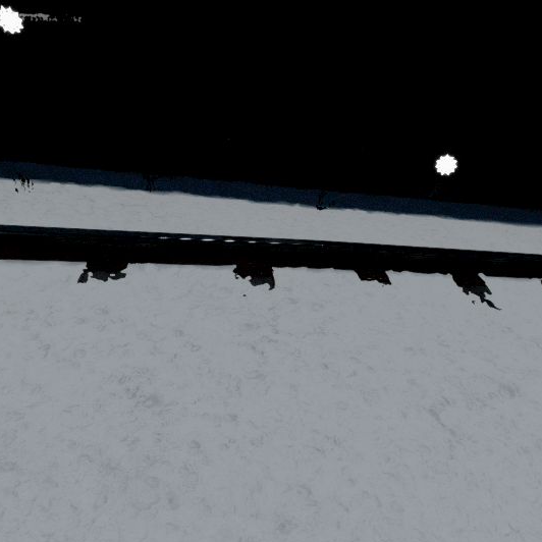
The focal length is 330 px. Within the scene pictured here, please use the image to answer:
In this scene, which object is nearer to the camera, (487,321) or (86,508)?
(86,508)

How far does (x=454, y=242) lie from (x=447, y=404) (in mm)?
1922

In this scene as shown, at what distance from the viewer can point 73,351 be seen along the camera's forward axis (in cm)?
169

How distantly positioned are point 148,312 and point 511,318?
8.27ft

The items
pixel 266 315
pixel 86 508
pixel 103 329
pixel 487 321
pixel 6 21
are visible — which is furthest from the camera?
pixel 6 21

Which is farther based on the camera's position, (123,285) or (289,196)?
(289,196)

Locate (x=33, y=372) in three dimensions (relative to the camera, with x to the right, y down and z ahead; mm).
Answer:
(-1086, 459, 1554)

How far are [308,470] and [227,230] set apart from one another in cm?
183

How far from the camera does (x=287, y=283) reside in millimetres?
2282

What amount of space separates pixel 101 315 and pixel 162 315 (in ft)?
1.06

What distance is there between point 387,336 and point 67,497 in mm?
1702

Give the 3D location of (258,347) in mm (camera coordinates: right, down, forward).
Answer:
(-69, 426, 1857)

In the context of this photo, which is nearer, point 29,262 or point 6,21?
point 29,262

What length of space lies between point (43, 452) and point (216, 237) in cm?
143

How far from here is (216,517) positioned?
1209 millimetres

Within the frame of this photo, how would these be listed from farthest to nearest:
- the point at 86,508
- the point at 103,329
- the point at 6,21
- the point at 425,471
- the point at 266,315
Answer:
the point at 6,21, the point at 266,315, the point at 103,329, the point at 425,471, the point at 86,508

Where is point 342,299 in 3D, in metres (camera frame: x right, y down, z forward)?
(0.50, 0.19, 2.26)

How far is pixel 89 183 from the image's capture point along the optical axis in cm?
328

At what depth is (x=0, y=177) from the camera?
3.12 m

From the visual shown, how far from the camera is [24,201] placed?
265 cm

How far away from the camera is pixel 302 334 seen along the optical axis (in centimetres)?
196

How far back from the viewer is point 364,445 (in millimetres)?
1493

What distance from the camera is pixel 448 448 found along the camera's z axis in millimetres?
1521
